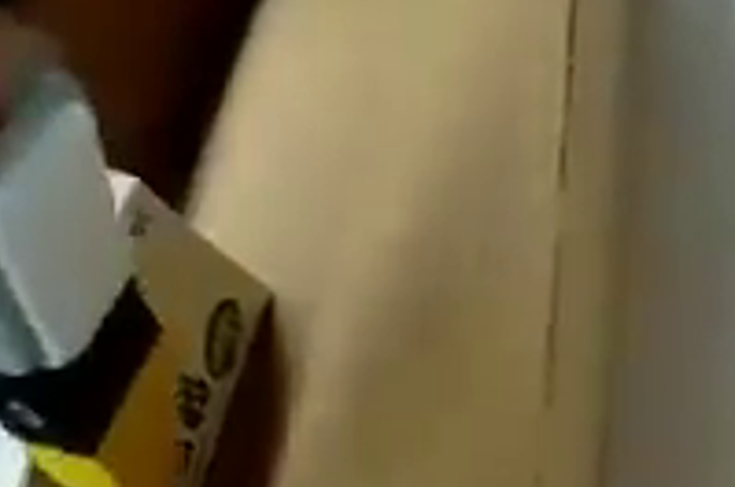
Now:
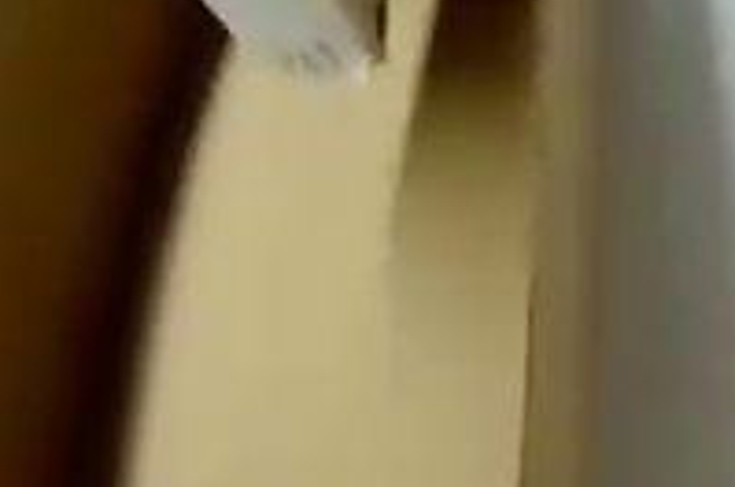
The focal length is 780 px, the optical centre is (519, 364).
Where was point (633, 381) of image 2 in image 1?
[648, 379]
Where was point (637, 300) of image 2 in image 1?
[654, 297]
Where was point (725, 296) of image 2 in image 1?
out of view
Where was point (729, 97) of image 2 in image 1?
out of view
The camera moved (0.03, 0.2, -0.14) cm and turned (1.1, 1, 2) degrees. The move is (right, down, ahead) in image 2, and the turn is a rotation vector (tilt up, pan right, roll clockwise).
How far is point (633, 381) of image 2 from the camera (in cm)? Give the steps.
Match in image 1: (648, 379)
Lens distortion: small
Corrected for the turn = (648, 379) rotated by (-1.1, -1, -2) degrees = (635, 390)
Shift in y = 390 − 381 = 9 px, too small to triangulate
Depth by eye ≈ 17.6 cm
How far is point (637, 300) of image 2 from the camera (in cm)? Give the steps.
Match in image 1: (654, 297)
Lens distortion: small
Corrected for the turn = (654, 297) rotated by (-1.1, -1, -2) degrees = (638, 308)
Shift in y = 308 − 300 = 8 px, too small to triangulate
Depth by eye ≈ 18.1 cm
